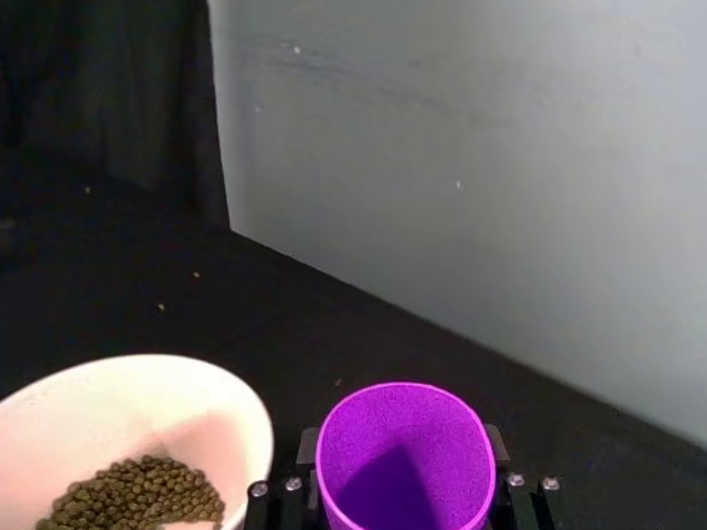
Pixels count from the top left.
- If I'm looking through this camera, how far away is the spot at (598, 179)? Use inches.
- about 24.1in
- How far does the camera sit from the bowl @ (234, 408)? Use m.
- about 0.260m
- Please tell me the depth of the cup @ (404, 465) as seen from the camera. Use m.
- about 0.166m
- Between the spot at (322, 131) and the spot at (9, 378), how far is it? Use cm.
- about 59.1cm
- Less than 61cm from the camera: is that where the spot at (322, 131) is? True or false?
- false
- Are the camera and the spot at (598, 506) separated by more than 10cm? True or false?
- true
